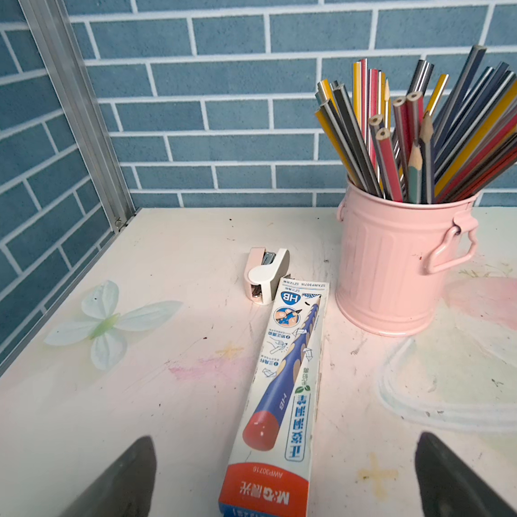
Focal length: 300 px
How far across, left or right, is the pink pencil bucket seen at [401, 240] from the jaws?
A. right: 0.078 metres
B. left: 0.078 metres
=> A.
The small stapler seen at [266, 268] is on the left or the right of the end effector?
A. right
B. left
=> B.
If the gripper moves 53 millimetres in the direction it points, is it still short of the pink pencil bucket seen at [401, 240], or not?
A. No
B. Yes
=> B.
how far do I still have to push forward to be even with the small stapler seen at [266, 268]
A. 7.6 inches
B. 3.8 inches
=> A.
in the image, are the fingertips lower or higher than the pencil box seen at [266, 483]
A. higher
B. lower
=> A.
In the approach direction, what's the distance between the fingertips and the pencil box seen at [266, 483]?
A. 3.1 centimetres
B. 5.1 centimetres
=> A.
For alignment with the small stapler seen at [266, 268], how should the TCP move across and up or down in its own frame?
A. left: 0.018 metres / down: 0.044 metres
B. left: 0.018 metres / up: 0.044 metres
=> A.
